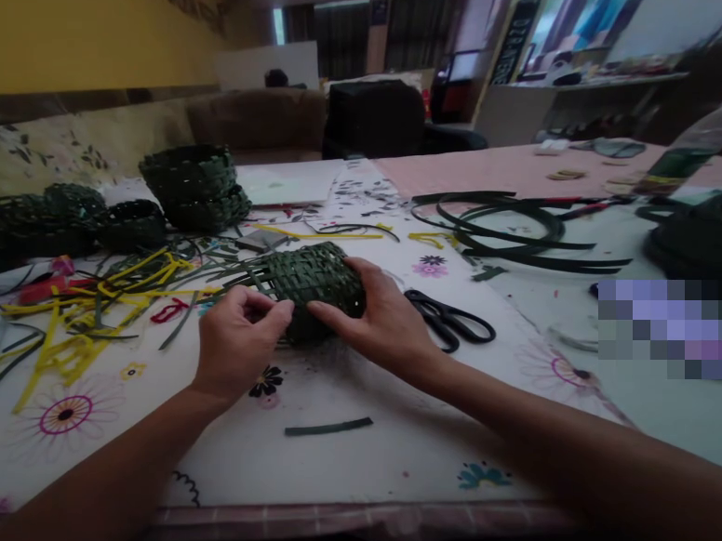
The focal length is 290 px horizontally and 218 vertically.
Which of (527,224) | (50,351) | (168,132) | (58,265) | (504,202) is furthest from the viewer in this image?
(168,132)

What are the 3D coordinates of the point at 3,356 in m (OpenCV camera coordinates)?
(-0.478, 0.154, 0.280)

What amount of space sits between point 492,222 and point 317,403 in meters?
0.585

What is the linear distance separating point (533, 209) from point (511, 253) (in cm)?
23.8

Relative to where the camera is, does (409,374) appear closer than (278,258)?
Yes

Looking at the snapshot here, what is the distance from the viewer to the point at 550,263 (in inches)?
21.93

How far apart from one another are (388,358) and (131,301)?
0.420 meters

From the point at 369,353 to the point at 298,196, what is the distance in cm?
65.0

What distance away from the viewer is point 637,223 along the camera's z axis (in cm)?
69.6

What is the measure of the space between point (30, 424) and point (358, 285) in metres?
0.404

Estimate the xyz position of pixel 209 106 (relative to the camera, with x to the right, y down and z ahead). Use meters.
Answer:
(-0.783, -1.136, 1.432)

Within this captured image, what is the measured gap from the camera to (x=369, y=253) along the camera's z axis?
1.802 ft

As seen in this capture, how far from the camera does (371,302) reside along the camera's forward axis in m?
0.274

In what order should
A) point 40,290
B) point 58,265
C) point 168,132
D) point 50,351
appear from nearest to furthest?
point 50,351 < point 40,290 < point 58,265 < point 168,132

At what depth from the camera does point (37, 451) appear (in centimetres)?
20.2

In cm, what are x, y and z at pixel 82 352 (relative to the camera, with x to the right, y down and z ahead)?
(-36.5, 14.3, 30.2)

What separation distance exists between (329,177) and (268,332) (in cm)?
84.5

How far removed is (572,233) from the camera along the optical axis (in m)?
0.655

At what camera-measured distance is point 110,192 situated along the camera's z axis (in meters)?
0.905

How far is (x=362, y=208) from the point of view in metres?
0.741

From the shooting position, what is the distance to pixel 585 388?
34.0 cm

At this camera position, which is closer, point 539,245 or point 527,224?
point 539,245

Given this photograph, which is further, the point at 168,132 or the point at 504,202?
the point at 168,132
